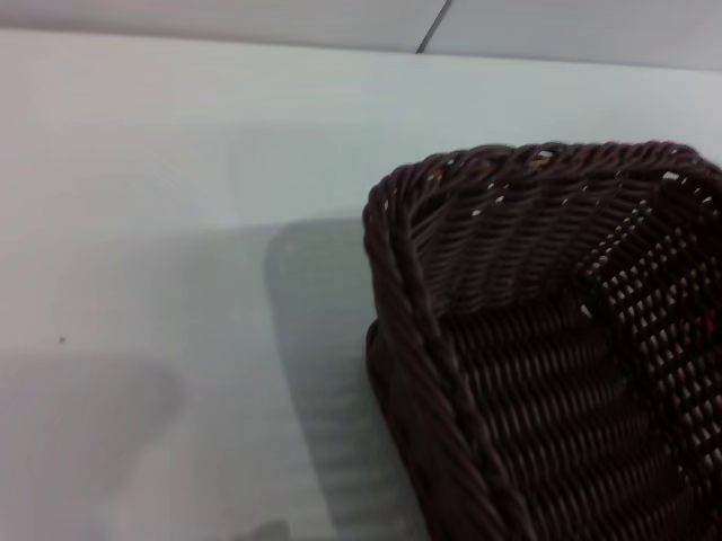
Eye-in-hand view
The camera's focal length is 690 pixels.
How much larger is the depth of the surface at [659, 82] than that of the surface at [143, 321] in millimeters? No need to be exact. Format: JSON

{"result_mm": 234}

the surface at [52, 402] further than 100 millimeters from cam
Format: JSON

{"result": true}

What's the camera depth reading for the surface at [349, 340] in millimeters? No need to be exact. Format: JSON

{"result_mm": 357}

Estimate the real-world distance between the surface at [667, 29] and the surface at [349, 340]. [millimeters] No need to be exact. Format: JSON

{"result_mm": 362}

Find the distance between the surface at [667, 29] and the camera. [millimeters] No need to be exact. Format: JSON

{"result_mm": 521}

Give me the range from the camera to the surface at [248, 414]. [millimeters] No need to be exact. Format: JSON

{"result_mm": 319}

